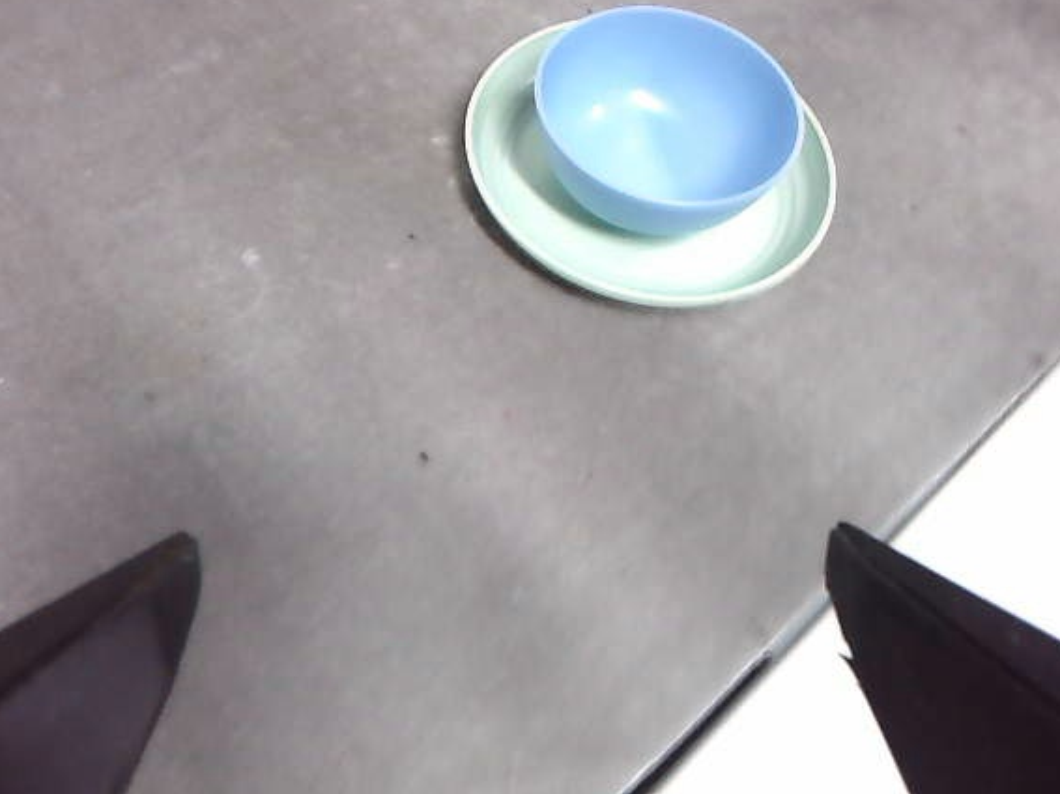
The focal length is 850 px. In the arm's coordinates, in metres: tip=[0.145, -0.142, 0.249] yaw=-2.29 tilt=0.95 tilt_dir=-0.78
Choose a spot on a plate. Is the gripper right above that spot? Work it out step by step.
Plate: at (730, 262)
Going straight down, the gripper lands at: (465, 777)
Error right in the image: about 0.131 m
Error up in the image: about 0.242 m
Image right, in the arm's axes = (cos(yaw), sin(yaw)) = (cos(-2.29), sin(-2.29)) = (-0.659, -0.752)
Image up, in the arm's axes = (-sin(yaw), cos(yaw)) = (0.752, -0.659)
Move = error right * image right + error up * image up = 0.131 * (-0.659, -0.752) + 0.242 * (0.752, -0.659) = (0.096, -0.258) m
Target = tip + move = (0.145, -0.142) + (0.096, -0.258) = (0.241, -0.400) m
Length of the move = sqrt(0.096^2 + (-0.258)^2) = 0.275 m
Lined up (within 0.02 m)? 0.275 >= 0.02, so no
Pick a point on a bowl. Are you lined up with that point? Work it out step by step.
Bowl: at (666, 116)
Going straight down, the gripper lands at: (465, 777)
Error right in the image: about 0.104 m
Error up in the image: about 0.338 m
Image right, in the arm's axes = (cos(yaw), sin(yaw)) = (cos(-2.29), sin(-2.29)) = (-0.659, -0.752)
Image up, in the arm's axes = (-sin(yaw), cos(yaw)) = (0.752, -0.659)
Move = error right * image right + error up * image up = 0.104 * (-0.659, -0.752) + 0.338 * (0.752, -0.659) = (0.186, -0.301) m
Target = tip + move = (0.145, -0.142) + (0.186, -0.301) = (0.331, -0.443) m
Length of the move = sqrt(0.186^2 + (-0.301)^2) = 0.354 m
Lined up (within 0.02 m)? 0.354 >= 0.02, so no
